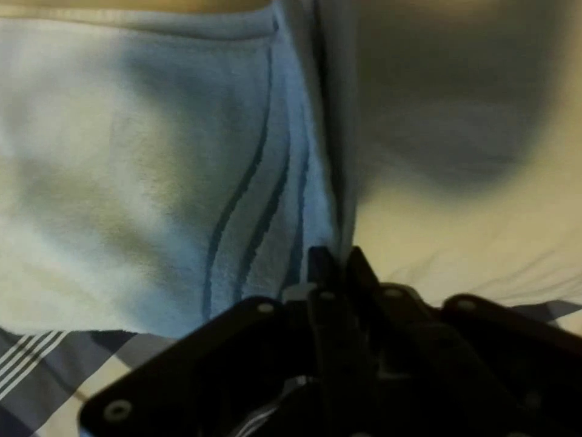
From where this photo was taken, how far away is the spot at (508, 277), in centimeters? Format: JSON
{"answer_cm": 41.5}
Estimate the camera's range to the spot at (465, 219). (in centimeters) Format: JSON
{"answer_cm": 37.8}
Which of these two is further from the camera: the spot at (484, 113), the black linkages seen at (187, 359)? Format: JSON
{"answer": "spot at (484, 113)"}
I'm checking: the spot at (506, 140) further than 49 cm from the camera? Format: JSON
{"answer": false}
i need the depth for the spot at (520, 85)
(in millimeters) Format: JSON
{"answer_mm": 343}
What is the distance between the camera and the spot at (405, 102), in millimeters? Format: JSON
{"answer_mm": 338}
